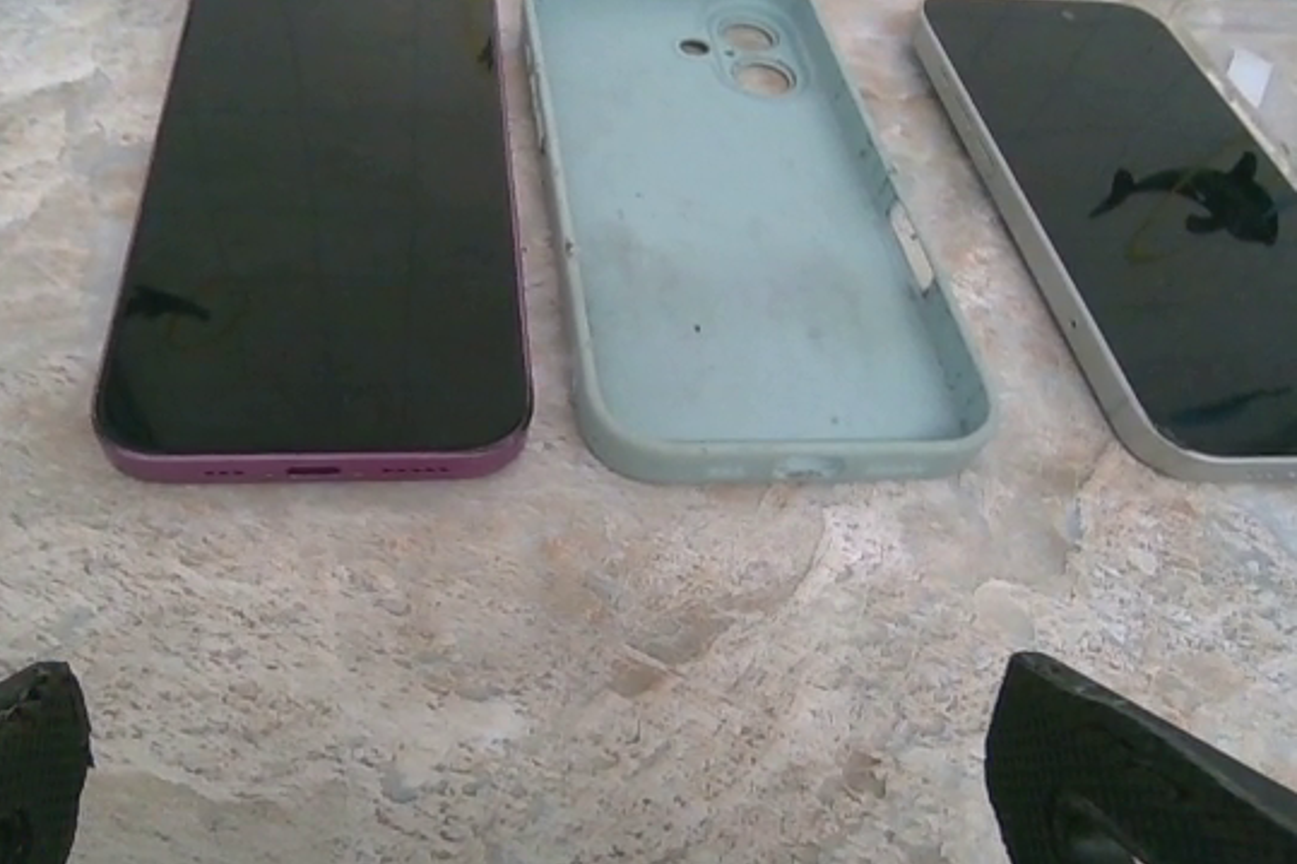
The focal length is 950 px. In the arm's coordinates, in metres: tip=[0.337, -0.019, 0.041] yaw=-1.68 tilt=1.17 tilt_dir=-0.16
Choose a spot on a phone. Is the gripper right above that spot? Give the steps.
Phone: pixel (316, 323)
Going straight down, the gripper lands at: (503, 813)
Offset right in the picture: about -0.035 m
Offset up in the picture: about 0.077 m
Picture right, in the arm's axes = (cos(yaw), sin(yaw)) = (cos(-1.68), sin(-1.68)) = (-0.109, -0.994)
Picture up, in the arm's axes = (-sin(yaw), cos(yaw)) = (0.994, -0.109)
Move = offset right * picture right + offset up * picture up = -0.035 * (-0.109, -0.994) + 0.077 * (0.994, -0.109) = (0.080, 0.026) m
Goal = tip + move = (0.337, -0.019) + (0.080, 0.026) = (0.417, 0.007) m
Distance to move = sqrt(0.080^2 + 0.026^2) = 0.084 m
Lined up (within 0.02 m)? 0.084 >= 0.02, so no
